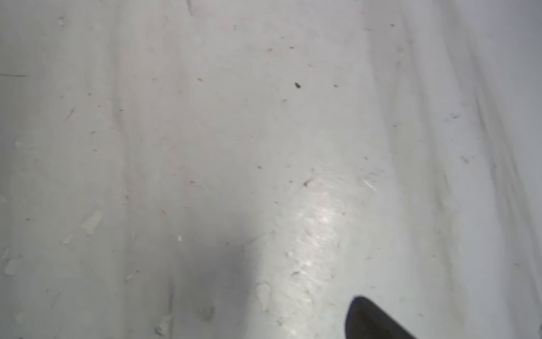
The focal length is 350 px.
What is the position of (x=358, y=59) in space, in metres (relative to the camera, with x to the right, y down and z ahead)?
(0.036, -0.046, 0.164)

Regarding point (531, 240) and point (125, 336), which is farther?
point (531, 240)

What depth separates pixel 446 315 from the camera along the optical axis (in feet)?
0.56

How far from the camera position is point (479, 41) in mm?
180

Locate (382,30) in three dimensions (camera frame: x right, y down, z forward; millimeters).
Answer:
(47, -58, 167)

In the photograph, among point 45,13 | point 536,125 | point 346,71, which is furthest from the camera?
point 536,125

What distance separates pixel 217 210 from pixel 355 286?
6.1cm

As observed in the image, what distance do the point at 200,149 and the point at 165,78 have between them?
0.105ft

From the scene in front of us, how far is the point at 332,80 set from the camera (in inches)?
6.31

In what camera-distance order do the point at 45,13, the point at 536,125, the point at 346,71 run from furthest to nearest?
the point at 536,125
the point at 346,71
the point at 45,13

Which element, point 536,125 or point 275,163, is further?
point 536,125

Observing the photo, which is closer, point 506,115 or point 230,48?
point 230,48

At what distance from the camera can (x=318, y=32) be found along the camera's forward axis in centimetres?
15.9

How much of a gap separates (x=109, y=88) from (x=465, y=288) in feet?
0.54

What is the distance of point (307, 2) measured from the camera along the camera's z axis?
0.519 ft

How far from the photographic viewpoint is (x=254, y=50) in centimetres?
15.1

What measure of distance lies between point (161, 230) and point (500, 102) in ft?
0.51

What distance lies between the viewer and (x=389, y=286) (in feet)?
0.54

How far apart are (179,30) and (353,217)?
103 mm

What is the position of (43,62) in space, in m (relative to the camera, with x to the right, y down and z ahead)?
(-0.095, -0.042, 0.125)

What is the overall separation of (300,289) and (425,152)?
0.248 ft

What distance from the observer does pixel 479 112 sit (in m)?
0.18

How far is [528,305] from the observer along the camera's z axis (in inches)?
7.09
